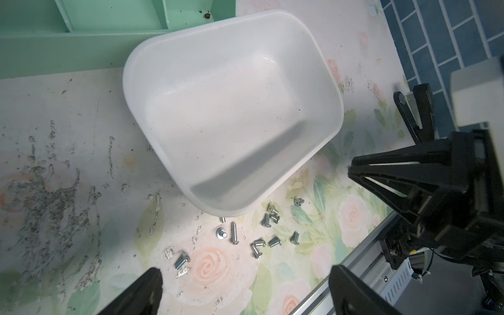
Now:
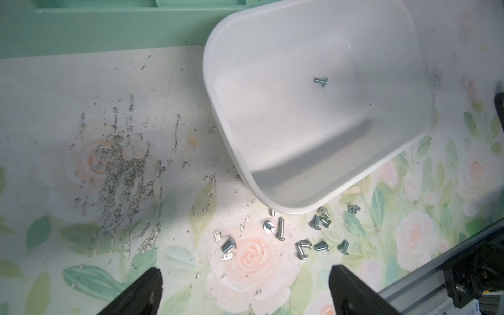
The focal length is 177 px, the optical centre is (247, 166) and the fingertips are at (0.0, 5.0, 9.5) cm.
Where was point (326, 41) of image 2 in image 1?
[253, 58]
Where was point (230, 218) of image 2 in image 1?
[180, 233]
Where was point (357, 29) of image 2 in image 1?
[276, 47]
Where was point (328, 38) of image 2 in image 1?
[254, 55]
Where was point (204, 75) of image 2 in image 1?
[125, 96]
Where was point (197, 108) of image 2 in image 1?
[132, 127]
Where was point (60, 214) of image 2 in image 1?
out of view
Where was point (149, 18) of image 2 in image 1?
[63, 43]
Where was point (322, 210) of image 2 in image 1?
[270, 208]
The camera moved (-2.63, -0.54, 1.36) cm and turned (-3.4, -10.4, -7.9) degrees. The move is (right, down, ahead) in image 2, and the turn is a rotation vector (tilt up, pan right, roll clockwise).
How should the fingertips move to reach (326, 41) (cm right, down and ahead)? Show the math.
Match in image 1: (253, 58)
Lens distortion: small
Corrected for the turn = (253, 58) rotated by (3.4, 10.4, 7.9) degrees = (303, 44)
Disparity in x = 303 - 326 = -23 px
Pixels from centre = 303 - 247 = 56 px
Depth = (focal length * move right - pixels from centre * move ahead) / disparity = (177 * (-2.63) - 56 * 1.36) / (-23) = (-465.51 - 76.16) / (-23) = -541.67 / (-23) = 23.6 cm
Right of the camera: about 10.6 cm
Down from the camera: about -15.7 cm
From the fingertips = (right, down, depth) - fingertips = (10.6, -15.7, 23.6) - (0.0, 5.0, 9.5) = (10.6, -20.7, 14.1) cm
Is that point where the fingertips would close? no
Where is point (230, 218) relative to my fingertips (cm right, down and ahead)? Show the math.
Match in image 1: (180, 233)
Lens distortion: small
Corrected for the turn = (180, 233) rotated by (3.4, 10.4, 7.9) degrees = (208, 211)
Disparity in x = 208 - 230 = -22 px
Pixels from centre = 208 - 247 = -39 px
Depth = (focal length * move right - pixels from centre * move ahead) / disparity = (177 * (-2.63) - (-39) * 1.36) / (-22) = (-465.51 - (-53.04)) / (-22) = -412.47 / (-22) = 18.7 cm
Right of the camera: about -1.8 cm
Down from the camera: about 5.2 cm
From the fingertips = (right, down, depth) - fingertips = (-1.8, 5.2, 18.7) - (0.0, 5.0, 9.5) = (-1.8, 0.2, 9.2) cm
Is that point where the fingertips would close? no
